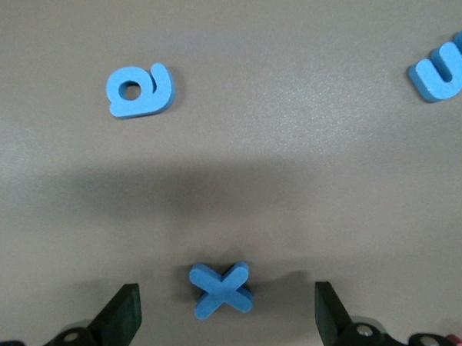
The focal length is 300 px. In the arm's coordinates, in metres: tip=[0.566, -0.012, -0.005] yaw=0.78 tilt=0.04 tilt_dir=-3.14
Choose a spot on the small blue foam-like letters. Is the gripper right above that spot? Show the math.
Small blue foam-like letters: pixel (221, 289)
Going straight down, the gripper lands at: (228, 287)
Error right in the picture ≈ -0.003 m
Error up in the picture ≈ 0.003 m
Picture right, in the arm's axes = (cos(yaw), sin(yaw)) = (cos(0.78), sin(0.78)) = (0.711, 0.703)
Picture up, in the arm's axes = (-sin(yaw), cos(yaw)) = (-0.703, 0.711)
Move = error right · picture right + error up · picture up = -0.003 · (0.711, 0.703) + 0.003 · (-0.703, 0.711) = (-0.004, 0.000) m
Target = tip + move = (0.566, -0.012) + (-0.004, 0.000) = (0.562, -0.012) m
Length of the move = √((-0.004)² + 0.000²) = 0.004 m
Lined up (within 0.02 m)? 0.004 < 0.02, so yes
